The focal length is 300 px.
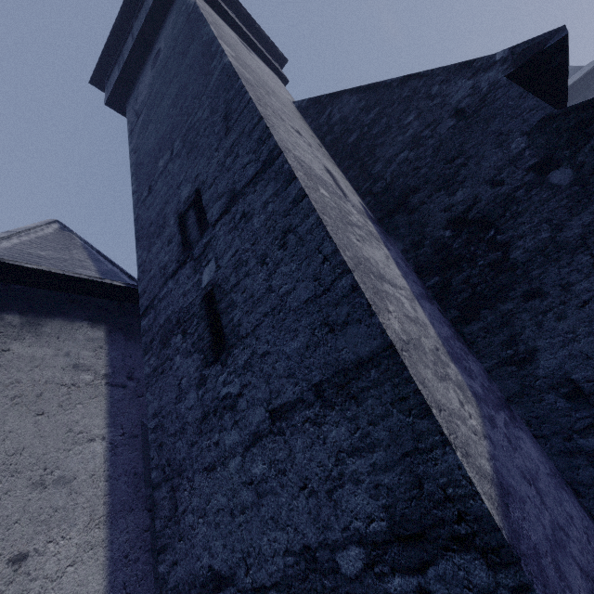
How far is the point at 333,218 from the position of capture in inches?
112

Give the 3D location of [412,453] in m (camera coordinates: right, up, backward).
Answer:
(0.66, -0.89, -1.69)

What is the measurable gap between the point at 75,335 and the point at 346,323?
455 centimetres

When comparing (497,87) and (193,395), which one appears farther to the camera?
(497,87)

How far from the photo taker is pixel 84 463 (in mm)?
3811

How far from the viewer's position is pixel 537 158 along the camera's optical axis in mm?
3627

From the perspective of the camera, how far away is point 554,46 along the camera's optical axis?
380 centimetres

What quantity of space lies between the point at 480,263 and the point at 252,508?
12.3 ft

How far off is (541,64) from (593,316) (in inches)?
136

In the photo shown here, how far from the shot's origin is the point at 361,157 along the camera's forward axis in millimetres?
5504

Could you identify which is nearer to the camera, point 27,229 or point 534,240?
point 534,240

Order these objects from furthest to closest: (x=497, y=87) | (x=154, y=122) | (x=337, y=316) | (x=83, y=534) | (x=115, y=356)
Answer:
(x=154, y=122), (x=115, y=356), (x=497, y=87), (x=83, y=534), (x=337, y=316)

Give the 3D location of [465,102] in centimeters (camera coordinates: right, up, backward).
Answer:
(247, 285, -436)

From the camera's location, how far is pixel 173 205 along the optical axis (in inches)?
184

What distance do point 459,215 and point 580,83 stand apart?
61.9 feet

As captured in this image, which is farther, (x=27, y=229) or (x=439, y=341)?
(x=27, y=229)

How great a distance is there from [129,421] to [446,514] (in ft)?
14.6

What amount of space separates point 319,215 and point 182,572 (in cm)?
356

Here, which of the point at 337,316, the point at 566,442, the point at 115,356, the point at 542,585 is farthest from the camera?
the point at 115,356

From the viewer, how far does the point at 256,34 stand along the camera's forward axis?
9312mm

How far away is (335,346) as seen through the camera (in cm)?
217

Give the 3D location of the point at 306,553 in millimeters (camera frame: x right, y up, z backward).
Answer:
(66, -1733, -2006)

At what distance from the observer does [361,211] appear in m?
4.38
